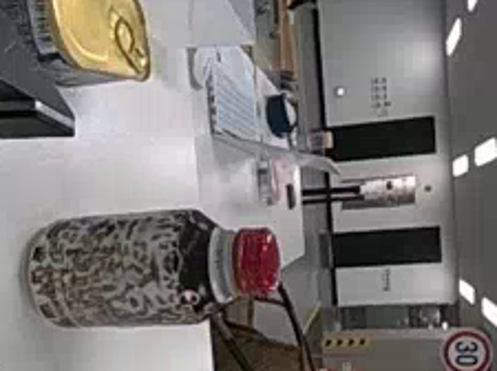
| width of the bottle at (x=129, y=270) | 6.0 cm |
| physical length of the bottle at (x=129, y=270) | 13.6 cm |
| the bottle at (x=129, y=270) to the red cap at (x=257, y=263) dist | 6.6 cm |
